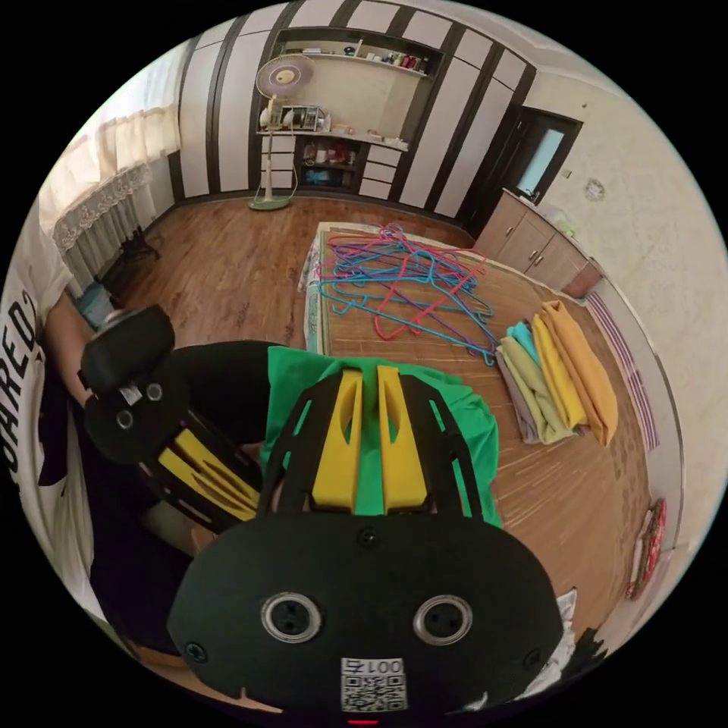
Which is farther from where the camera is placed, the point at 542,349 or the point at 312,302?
the point at 312,302

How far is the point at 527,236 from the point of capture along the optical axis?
3.865ft

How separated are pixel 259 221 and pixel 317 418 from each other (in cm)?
212.3

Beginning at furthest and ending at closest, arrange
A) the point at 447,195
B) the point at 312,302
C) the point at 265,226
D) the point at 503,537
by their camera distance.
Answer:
the point at 447,195 > the point at 265,226 > the point at 312,302 > the point at 503,537

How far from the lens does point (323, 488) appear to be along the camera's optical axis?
0.061 m

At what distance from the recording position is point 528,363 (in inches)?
14.10

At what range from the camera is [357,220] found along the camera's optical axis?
5.787 ft

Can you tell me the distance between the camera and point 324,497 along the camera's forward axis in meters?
0.059

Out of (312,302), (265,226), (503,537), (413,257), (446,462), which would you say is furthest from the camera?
(265,226)

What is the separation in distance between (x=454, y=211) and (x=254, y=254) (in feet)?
7.978

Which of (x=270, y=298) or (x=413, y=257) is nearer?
(x=413, y=257)

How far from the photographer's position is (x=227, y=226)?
54.26 inches

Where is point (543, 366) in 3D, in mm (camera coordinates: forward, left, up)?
(312, -325, 6)

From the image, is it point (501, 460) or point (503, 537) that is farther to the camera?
point (501, 460)

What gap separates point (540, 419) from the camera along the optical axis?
329 mm

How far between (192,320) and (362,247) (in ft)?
3.200

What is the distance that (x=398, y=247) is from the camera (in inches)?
21.84

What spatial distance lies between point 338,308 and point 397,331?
0.407 feet

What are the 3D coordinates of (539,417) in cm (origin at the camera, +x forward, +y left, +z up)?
(33.2, -34.1, -9.3)

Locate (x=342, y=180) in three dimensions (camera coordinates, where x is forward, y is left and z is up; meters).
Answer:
(1.866, 0.275, 2.174)

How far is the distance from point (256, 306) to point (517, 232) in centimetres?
197.5

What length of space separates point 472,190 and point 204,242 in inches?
113.88

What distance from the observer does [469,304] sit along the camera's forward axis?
1.718 ft
